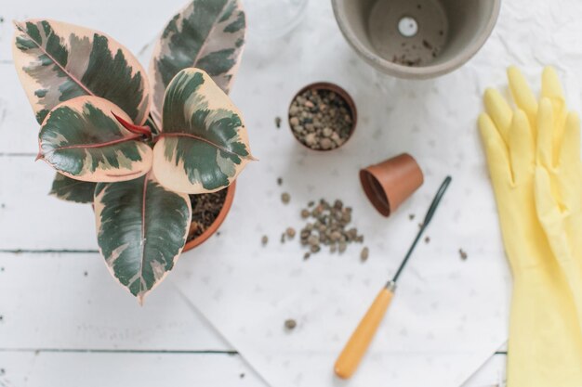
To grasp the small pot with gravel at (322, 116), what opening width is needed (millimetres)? approx. 66 millimetres
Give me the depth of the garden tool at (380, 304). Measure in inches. approx. 33.8 inches
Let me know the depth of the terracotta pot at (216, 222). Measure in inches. approx. 31.9 inches
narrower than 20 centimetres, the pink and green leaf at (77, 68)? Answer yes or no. yes
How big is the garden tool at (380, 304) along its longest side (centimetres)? approx. 21.7 centimetres
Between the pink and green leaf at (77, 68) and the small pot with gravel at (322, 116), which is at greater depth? the small pot with gravel
